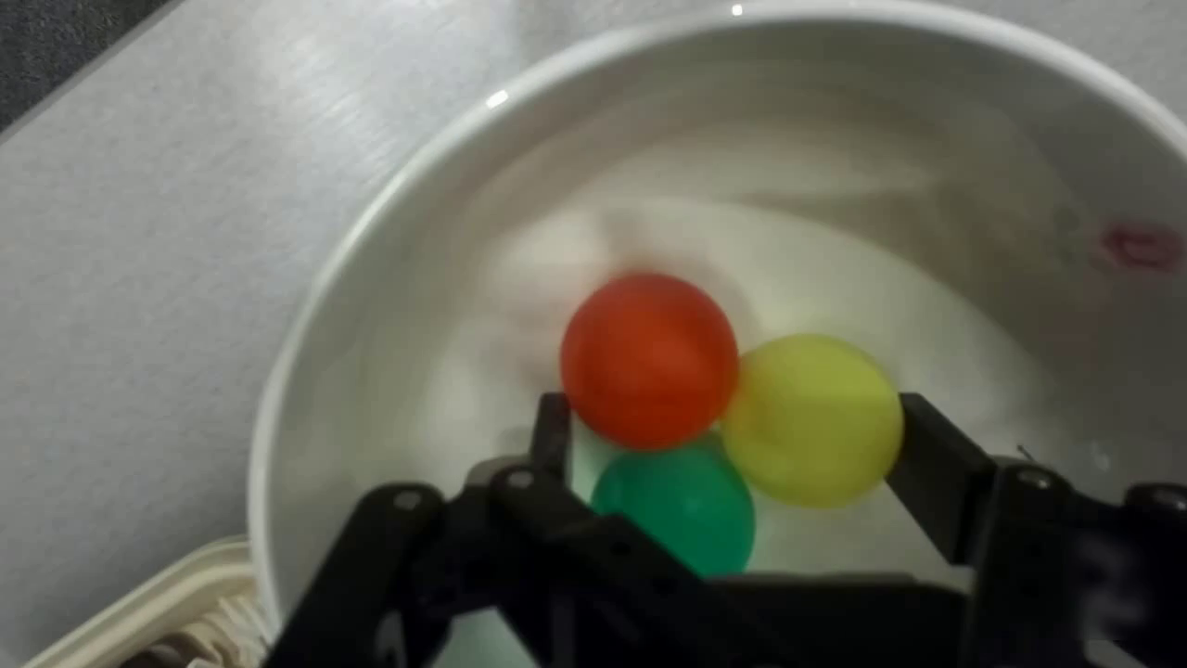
Suppose a robot must pull the white bowl at (875, 163), not push it, so it lines up with the image centre. Which side of the white bowl at (875, 163) should the gripper hold, right or left?
Answer:
Left
To look directly at the yellow ball at (813, 416), should a person sharing the camera's viewpoint turn right or left?
Answer:
Right
